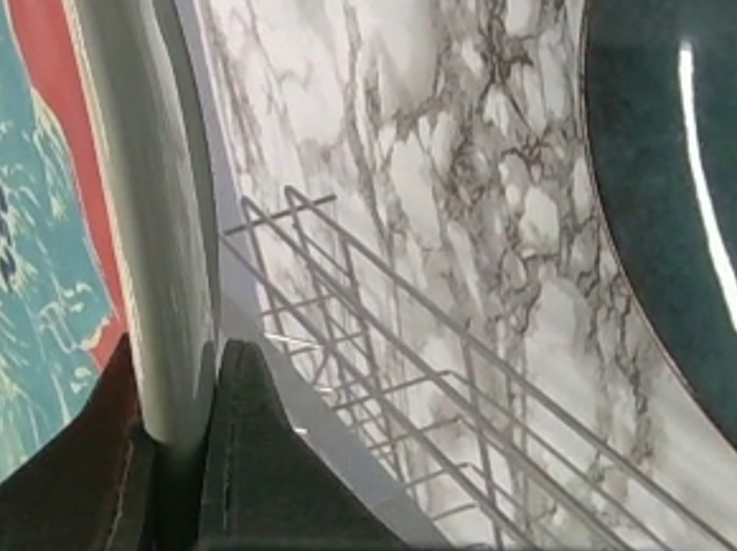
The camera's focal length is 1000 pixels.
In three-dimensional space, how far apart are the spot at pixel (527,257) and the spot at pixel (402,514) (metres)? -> About 0.131 metres apart.
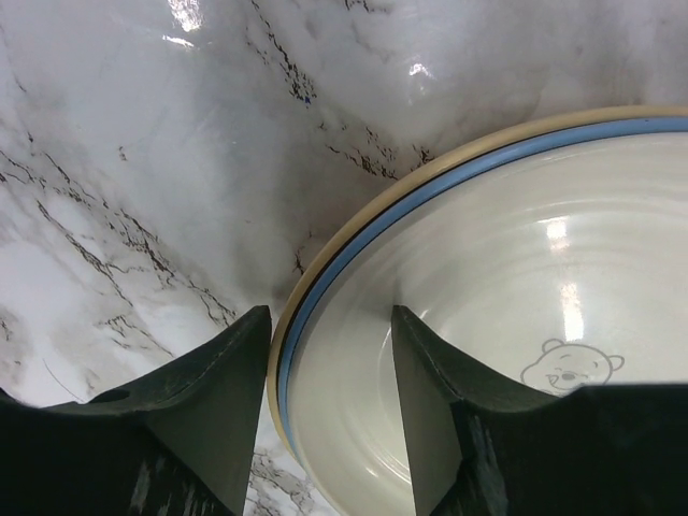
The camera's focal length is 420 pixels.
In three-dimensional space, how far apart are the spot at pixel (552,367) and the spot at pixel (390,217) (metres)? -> About 0.090 metres apart.
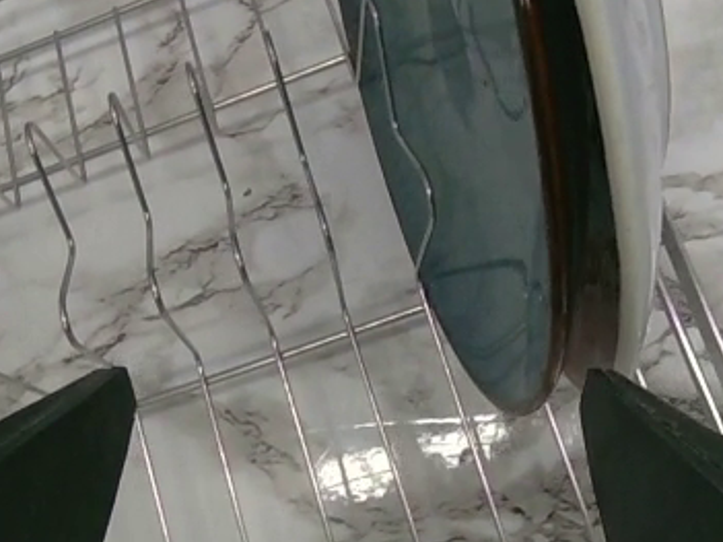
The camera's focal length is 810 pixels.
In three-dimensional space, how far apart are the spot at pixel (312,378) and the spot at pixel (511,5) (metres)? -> About 0.225 metres apart.
